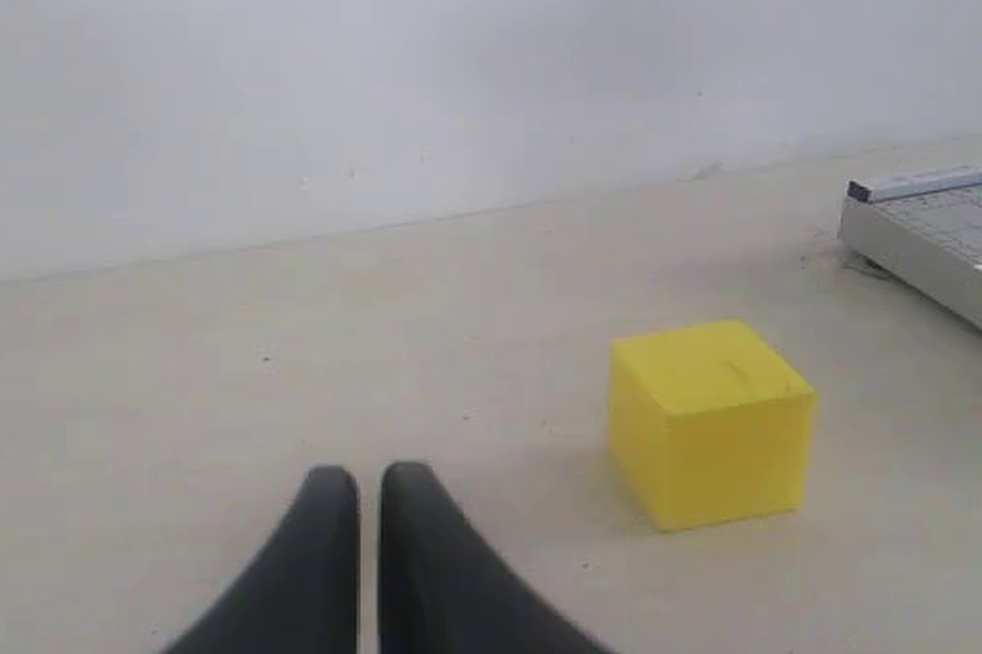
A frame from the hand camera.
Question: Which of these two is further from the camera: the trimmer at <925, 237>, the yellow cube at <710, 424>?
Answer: trimmer

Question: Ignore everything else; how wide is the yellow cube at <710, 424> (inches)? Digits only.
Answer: 3.5

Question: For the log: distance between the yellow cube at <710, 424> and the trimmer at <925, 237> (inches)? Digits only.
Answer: 9.8

